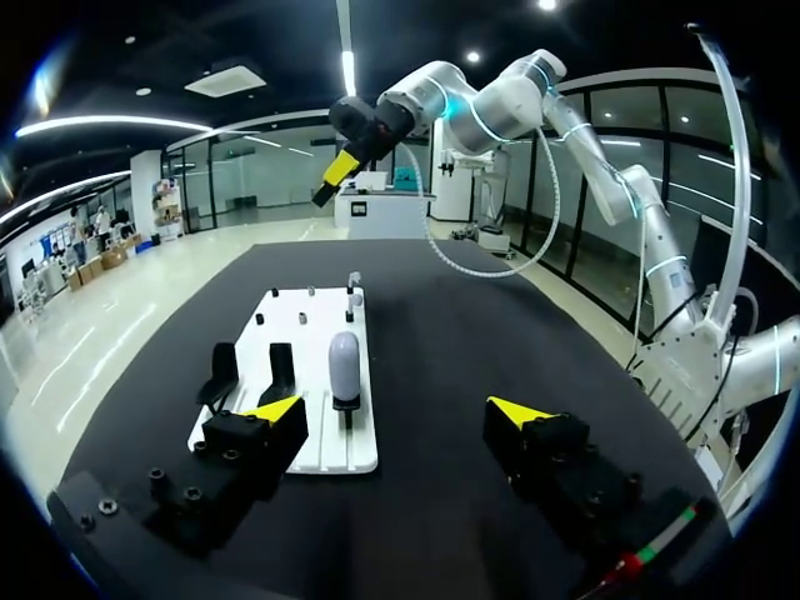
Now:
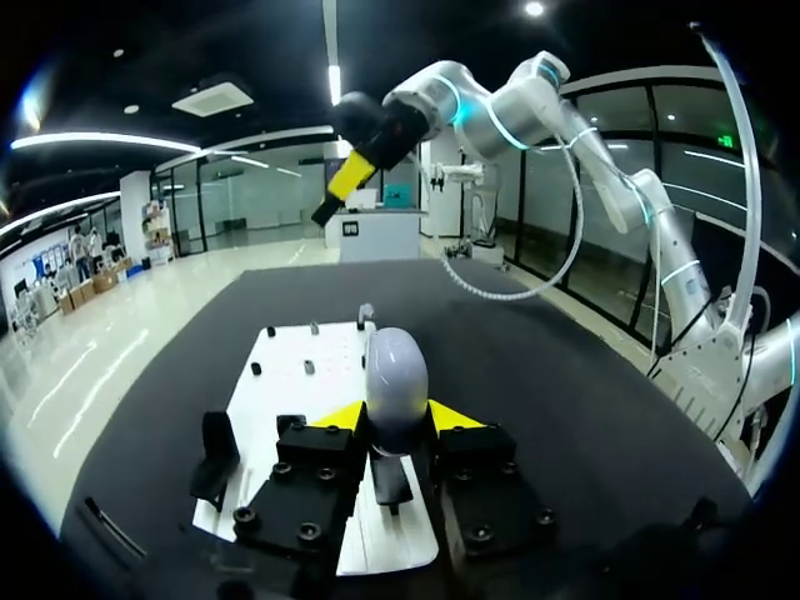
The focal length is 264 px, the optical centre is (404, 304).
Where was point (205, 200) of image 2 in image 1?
[216, 178]
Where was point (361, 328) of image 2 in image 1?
[350, 292]
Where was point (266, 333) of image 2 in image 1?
[271, 293]
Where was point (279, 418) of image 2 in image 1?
[272, 345]
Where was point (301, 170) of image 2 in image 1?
[313, 150]
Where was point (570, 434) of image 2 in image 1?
[516, 389]
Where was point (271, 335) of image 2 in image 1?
[275, 295]
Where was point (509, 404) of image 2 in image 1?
[465, 358]
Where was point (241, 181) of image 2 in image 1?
[253, 160]
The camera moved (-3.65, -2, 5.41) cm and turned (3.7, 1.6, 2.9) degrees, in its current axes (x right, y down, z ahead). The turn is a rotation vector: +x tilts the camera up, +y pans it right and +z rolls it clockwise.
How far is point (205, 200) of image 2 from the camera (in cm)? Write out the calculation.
Match in image 1: (216, 178)
Lens distortion: too large to triangulate
Estimated depth ≈ 396.3 cm
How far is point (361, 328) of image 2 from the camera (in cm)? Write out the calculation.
Match in image 1: (350, 292)
Lens distortion: small
With the camera's turn undone = (350, 292) rotated by (-3.7, -1.6, -2.9) degrees = (342, 312)
Parallax in x = 342 - 361 = -19 px
Pixels from centre = 342 - 404 = -62 px
Depth = (focal length · move right - pixels from centre · move ahead) / parallax = (264 · (-3.65) - (-62) · 5.41) / (-19) = (-963.6 - (-335.42)) / (-19) = -628.18 / (-19) = 33.1 cm
